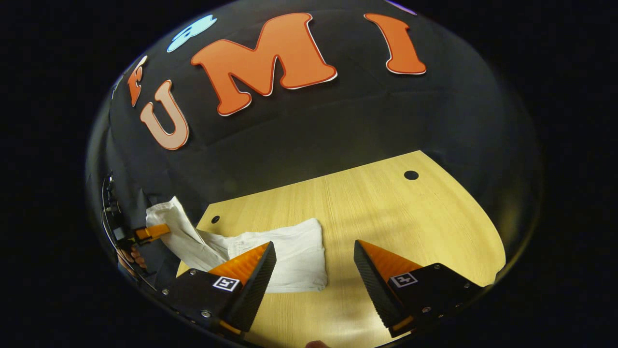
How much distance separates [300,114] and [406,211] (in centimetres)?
44.3

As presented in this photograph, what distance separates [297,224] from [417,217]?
358 mm

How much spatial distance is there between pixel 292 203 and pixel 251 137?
0.991 ft

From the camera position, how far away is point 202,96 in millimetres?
332

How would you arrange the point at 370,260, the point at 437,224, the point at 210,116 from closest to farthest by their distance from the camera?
1. the point at 370,260
2. the point at 437,224
3. the point at 210,116

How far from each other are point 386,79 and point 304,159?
0.422 metres

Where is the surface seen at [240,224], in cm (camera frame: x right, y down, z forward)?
(-27.4, 21.0, 53.8)

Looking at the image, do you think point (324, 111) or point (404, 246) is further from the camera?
point (324, 111)

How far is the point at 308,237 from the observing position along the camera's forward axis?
0.371 m

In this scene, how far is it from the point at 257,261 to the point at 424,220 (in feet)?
1.346

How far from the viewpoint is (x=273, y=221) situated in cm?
50.5

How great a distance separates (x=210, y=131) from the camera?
0.435 metres

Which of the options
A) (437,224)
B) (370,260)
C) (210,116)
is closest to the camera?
(370,260)

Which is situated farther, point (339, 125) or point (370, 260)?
point (339, 125)

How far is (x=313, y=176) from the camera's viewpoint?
626 millimetres

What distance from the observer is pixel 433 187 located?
0.379m

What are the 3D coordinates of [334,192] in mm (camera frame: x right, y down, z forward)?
(87, 58, 530)

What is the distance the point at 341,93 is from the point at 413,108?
264 mm

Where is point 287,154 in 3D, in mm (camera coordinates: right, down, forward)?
(-82, -93, 541)

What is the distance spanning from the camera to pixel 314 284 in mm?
270

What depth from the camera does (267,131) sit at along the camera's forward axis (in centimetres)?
46.4

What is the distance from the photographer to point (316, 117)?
17.11 inches
